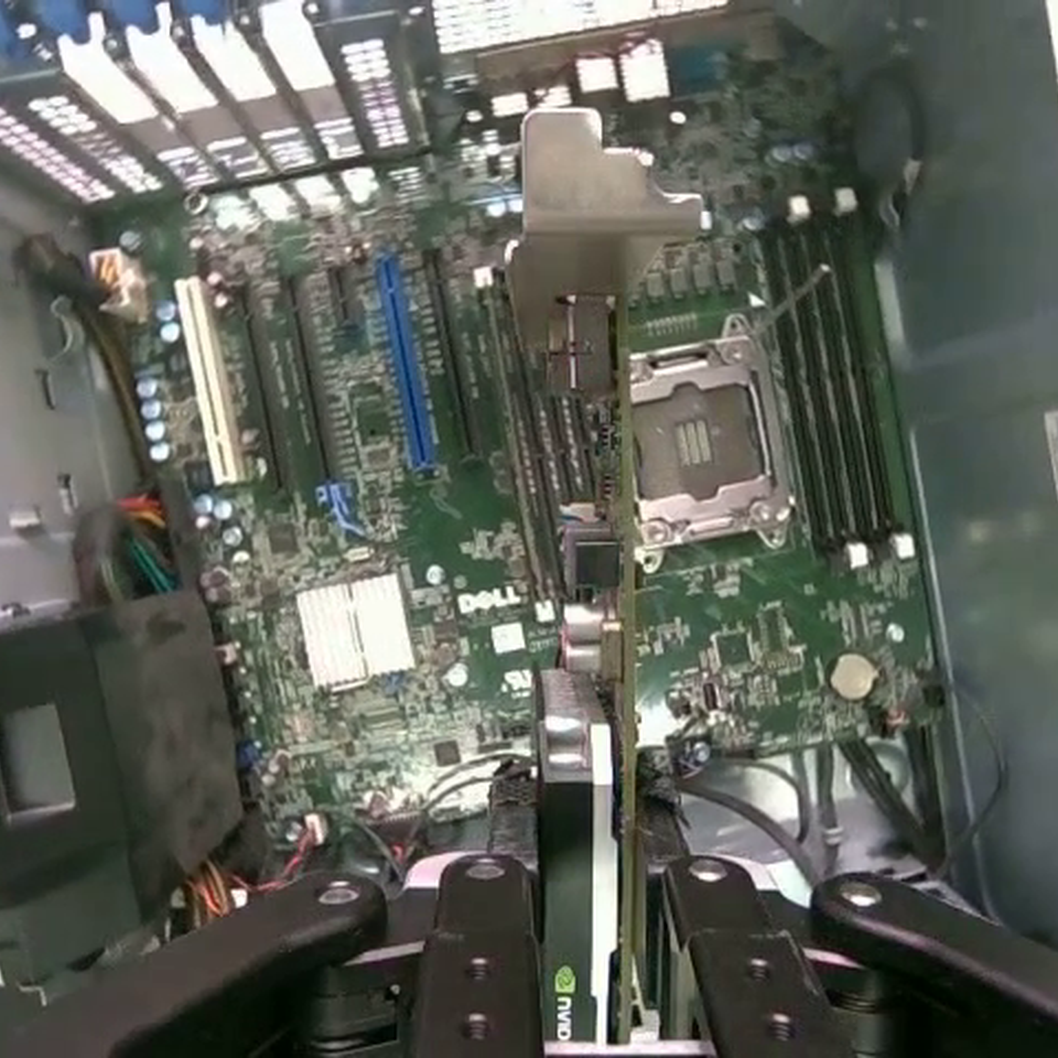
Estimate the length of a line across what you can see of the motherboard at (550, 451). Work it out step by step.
True size ≈ 30.6 cm
Edge pixels: (197, 539), (884, 370)
Size in the image = √((884 - 197)² + (539 - 370)²) = 707 px
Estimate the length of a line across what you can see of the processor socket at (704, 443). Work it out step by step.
True size ≈ 8.2 cm
Edge pixels: (690, 346), (719, 536)
Size in the image = √((719 - 690)² + (536 - 346)²) = 192 px
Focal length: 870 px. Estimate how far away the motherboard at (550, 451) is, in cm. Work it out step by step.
Depth = focal length × true size / size in the image = 870 × 30.6 / 707 = 37.7 cm
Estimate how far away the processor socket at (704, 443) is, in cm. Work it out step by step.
Depth = focal length × true size / size in the image = 870 × 8.2 / 192 = 37.2 cm
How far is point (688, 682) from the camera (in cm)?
38.3
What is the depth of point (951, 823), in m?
0.394
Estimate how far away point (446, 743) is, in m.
0.380
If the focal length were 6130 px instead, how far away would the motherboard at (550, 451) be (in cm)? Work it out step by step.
Depth = focal length × true size / size in the image = 6130 × 30.6 / 707 = 265.3 cm
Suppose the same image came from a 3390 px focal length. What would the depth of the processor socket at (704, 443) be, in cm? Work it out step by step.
Depth = focal length × true size / size in the image = 3390 × 8.2 / 192 = 144.8 cm
